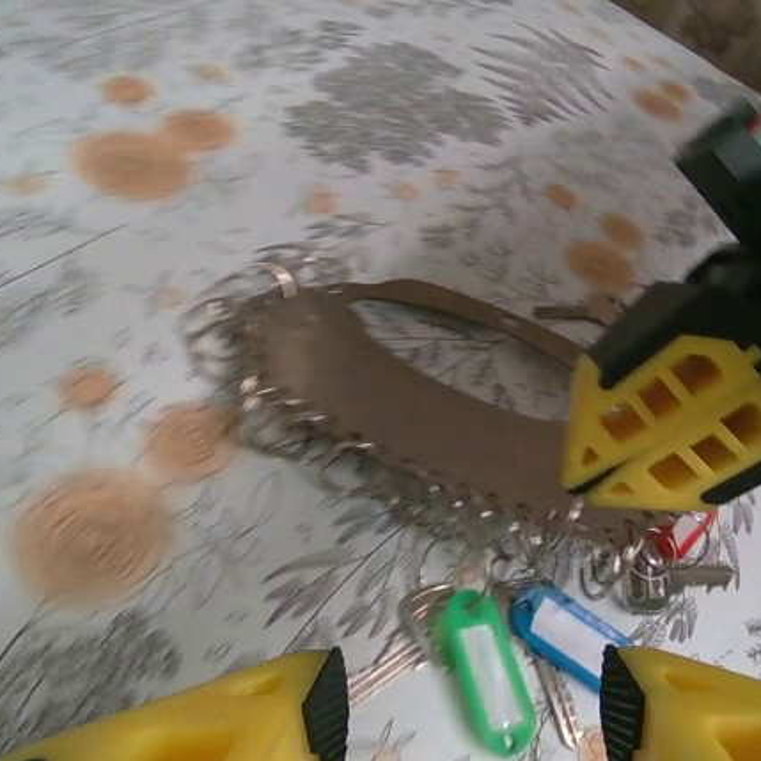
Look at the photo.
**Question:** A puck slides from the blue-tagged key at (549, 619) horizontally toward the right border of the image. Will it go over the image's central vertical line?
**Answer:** No

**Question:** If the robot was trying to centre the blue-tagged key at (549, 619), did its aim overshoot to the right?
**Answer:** No

